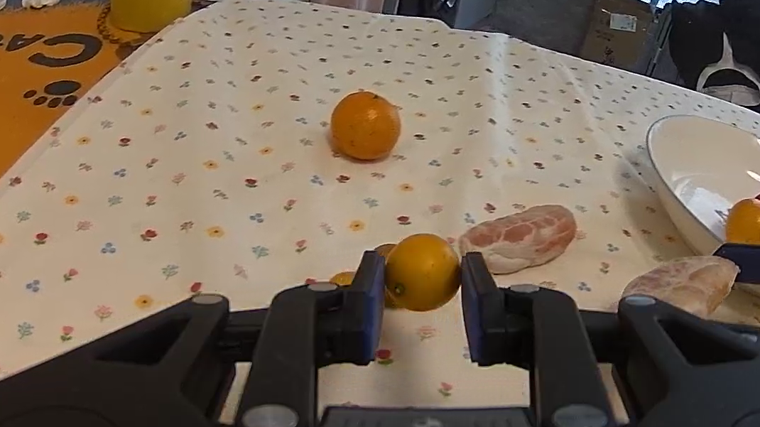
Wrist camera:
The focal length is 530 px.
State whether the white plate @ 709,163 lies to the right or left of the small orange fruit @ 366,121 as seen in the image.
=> right
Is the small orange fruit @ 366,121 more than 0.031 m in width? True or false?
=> True
